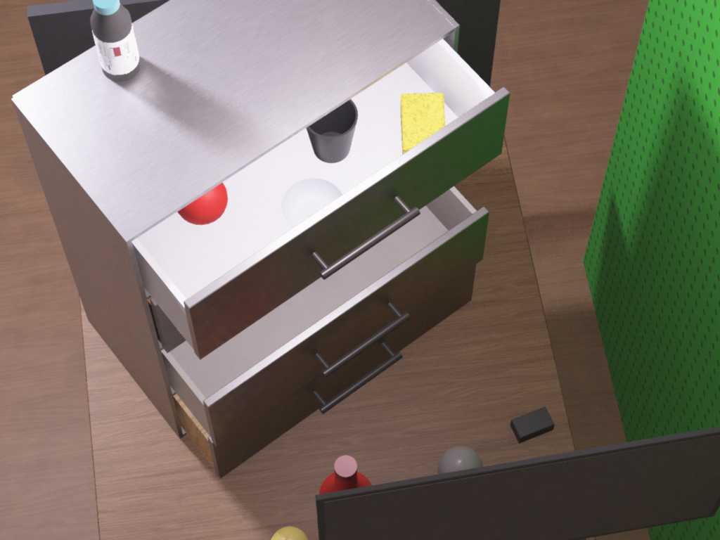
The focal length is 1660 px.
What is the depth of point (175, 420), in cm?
243.7
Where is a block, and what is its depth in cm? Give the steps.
Pixel: (531, 425)
Edges: (513, 432), (550, 417)
Span in the image = sqrt((550 - 513)^2 + (432 - 417)^2) = 40 px
Real span: about 6.0 cm
Depth = focal length * real span / span in the image = 1660 * 6.0 / 40 = 249.0 cm
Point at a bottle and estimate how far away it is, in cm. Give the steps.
Pixel: (114, 40)
Edges: (95, 43), (134, 35)
Span in the image = sqrt((134 - 95)^2 + (43 - 35)^2) = 40 px
Real span: about 4.7 cm
Depth = focal length * real span / span in the image = 1660 * 4.7 / 40 = 195.1 cm
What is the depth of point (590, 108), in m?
3.489
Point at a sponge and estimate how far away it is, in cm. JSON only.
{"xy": [420, 117], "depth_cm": 215.2}
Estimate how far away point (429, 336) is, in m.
2.580
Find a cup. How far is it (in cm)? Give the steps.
Pixel: (334, 133)
Edges: (314, 150), (356, 123)
Span in the image = sqrt((356 - 314)^2 + (150 - 123)^2) = 50 px
Real span: about 6.5 cm
Depth = focal length * real span / span in the image = 1660 * 6.5 / 50 = 215.8 cm
